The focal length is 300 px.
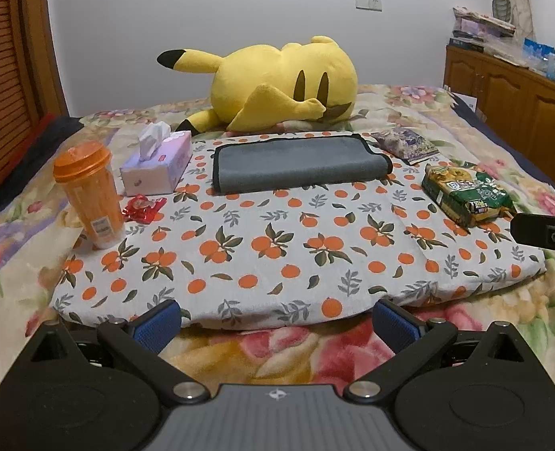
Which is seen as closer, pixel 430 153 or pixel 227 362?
pixel 227 362

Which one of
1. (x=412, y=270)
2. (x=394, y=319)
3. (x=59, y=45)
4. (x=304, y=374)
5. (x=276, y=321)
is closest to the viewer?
(x=394, y=319)

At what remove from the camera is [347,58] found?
26.71 inches

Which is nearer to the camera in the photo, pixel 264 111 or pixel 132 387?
pixel 132 387

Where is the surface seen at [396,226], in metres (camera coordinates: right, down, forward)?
(0.162, 0.001, 0.385)

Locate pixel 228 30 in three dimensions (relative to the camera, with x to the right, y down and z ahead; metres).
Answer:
(-0.283, -1.115, 1.423)

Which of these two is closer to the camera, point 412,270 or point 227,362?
point 227,362

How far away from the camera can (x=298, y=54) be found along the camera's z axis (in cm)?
67.9

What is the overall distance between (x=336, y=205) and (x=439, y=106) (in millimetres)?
819

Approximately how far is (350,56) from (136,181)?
5.357 ft

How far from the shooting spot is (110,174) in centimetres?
33.2

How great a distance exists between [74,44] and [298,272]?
1.989m

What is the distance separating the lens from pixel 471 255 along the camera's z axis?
13.08 inches

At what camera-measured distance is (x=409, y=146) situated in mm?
548

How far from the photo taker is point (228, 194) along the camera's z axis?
458 mm

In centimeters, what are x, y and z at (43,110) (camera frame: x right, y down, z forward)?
(-75.7, -38.0, 68.7)

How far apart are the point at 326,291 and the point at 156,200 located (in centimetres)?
29.8

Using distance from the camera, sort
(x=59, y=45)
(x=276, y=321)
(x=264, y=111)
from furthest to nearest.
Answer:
(x=59, y=45) > (x=264, y=111) > (x=276, y=321)

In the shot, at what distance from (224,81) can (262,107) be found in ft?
0.427

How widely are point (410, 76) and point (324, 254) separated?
1866 mm

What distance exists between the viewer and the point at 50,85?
1.269 meters

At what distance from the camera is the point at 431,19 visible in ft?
4.592

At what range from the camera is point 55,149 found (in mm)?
641
